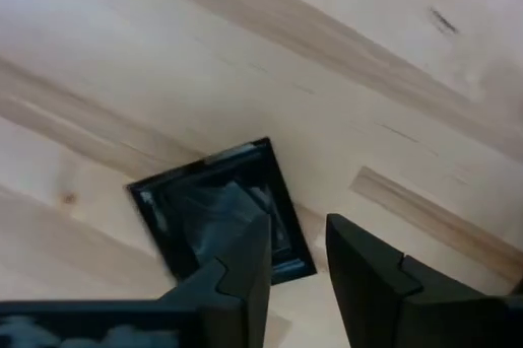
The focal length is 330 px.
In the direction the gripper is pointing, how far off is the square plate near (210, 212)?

0.030 m

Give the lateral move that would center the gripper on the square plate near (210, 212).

0.038 m left

